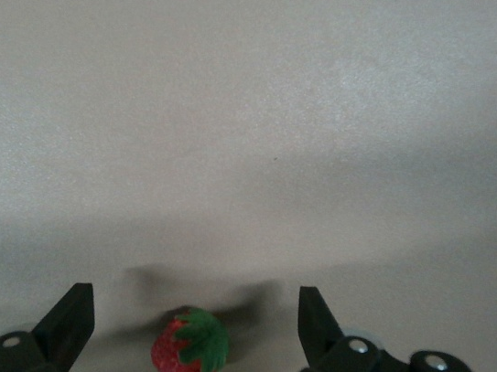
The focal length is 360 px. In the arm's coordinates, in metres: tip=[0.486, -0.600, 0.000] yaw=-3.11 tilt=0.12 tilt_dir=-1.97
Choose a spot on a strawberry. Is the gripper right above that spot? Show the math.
Strawberry: at (190, 351)
Spot straight below the gripper: (196, 306)
Offset right in the image ≈ -0.002 m
Offset up in the image ≈ -0.011 m
Image right, in the arm's axes = (cos(yaw), sin(yaw)) = (cos(-3.11), sin(-3.11)) = (-1.000, -0.032)
Image up, in the arm's axes = (-sin(yaw), cos(yaw)) = (0.032, -1.000)
Move = offset right × image right + offset up × image up = -0.002 × (-1.000, -0.032) + (-0.011) × (0.032, -1.000) = (0.002, 0.011) m
Goal = tip + move = (0.486, -0.600) + (0.002, 0.011) = (0.488, -0.589) m
Length of the move = √(0.002² + 0.011²) = 0.011 m
Lined up (within 0.02 m)? 0.011 < 0.02, so yes
